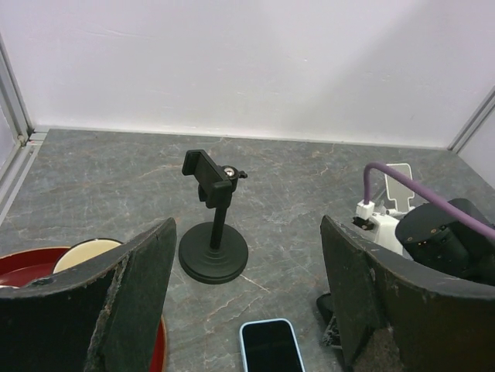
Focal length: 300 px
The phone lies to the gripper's right.
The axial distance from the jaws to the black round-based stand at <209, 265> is 12 centimetres.
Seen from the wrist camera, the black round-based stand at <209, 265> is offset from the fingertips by 6 centimetres to the left.
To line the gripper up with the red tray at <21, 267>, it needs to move 31 centimetres to the left.
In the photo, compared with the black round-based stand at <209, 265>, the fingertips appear higher.
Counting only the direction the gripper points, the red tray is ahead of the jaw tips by 10 centimetres.
